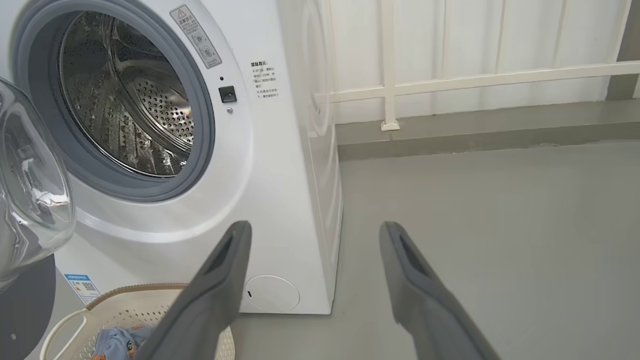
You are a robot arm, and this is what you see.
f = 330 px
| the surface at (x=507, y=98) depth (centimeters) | 127 |
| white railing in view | Yes. |
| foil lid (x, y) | Not in the image. |
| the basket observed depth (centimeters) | 52 |
